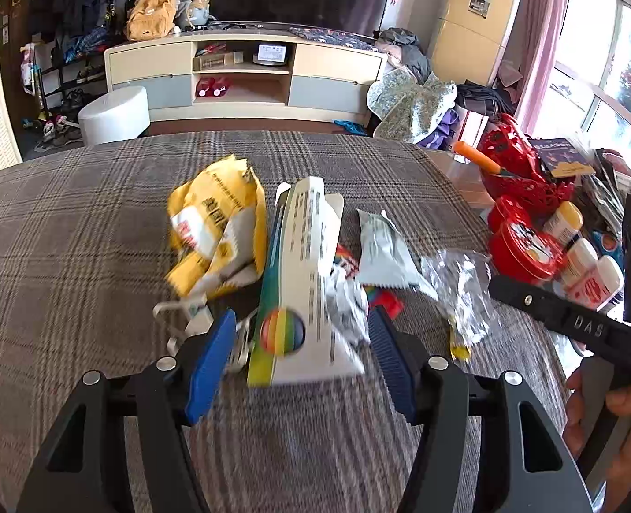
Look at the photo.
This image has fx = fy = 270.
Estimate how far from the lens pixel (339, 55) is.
1.070 m
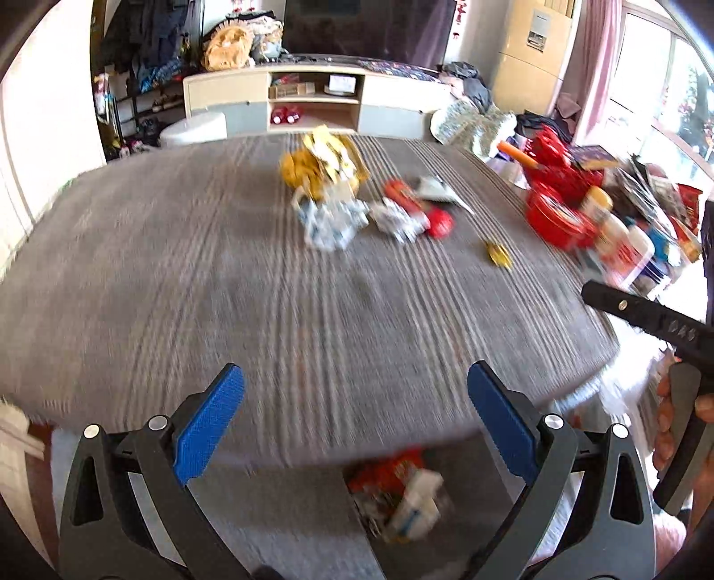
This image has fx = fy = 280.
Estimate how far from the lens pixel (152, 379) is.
0.155 m
